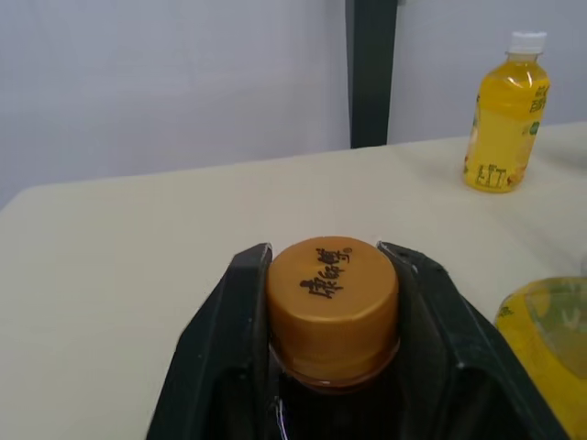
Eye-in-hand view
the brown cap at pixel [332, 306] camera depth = 2.9in
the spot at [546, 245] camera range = 12.2in
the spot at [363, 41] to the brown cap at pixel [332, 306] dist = 23.5in
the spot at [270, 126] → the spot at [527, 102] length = 16.3in
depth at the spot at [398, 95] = 25.8in
